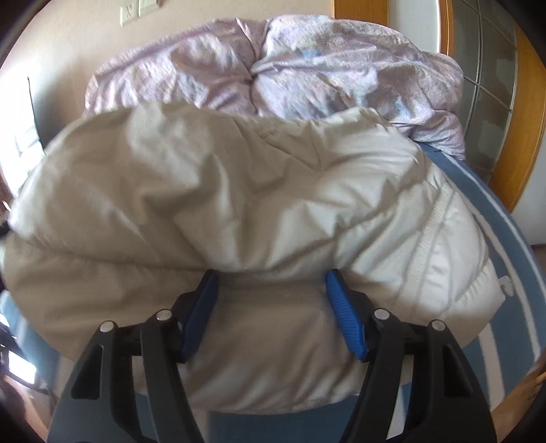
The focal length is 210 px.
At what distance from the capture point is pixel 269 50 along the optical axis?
357 mm

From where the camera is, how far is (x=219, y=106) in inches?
15.15

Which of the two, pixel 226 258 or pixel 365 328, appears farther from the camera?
pixel 226 258

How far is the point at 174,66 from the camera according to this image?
0.340 m

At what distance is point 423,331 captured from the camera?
6.2 centimetres

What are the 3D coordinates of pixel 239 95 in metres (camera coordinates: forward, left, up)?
(0.383, 0.070, 0.269)

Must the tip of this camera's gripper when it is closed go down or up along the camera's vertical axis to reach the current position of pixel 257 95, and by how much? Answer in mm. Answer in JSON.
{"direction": "up", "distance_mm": 316}

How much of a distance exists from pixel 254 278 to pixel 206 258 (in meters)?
0.028

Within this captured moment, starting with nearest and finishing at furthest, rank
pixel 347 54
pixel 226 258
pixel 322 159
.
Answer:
pixel 226 258 < pixel 322 159 < pixel 347 54

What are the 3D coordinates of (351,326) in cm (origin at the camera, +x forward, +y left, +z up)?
(7.8, -3.4, -4.5)

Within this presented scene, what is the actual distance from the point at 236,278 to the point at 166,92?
46.4 centimetres

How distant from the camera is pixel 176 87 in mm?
357

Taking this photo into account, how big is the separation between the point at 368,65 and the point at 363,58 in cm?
2.7

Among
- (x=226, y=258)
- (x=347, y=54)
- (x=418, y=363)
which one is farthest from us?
(x=347, y=54)

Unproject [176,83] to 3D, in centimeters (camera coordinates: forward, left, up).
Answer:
(35.4, 21.1, 30.8)

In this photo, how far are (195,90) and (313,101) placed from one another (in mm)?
252

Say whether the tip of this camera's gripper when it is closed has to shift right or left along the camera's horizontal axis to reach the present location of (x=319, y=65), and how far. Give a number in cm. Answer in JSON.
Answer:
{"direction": "right", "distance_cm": 9.9}

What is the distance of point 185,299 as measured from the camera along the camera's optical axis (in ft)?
0.268

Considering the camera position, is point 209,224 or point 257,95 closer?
point 209,224

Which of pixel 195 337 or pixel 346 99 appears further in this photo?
pixel 346 99

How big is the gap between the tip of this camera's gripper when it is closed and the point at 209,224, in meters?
0.054

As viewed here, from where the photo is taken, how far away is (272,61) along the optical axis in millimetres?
369

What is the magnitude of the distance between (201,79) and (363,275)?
18.56 inches

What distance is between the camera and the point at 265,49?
367 mm

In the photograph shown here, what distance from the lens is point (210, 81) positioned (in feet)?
1.204

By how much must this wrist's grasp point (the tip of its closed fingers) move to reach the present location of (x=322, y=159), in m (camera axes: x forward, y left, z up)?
(0.034, -0.040, 0.088)

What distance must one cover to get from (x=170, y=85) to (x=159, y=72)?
0.211 ft
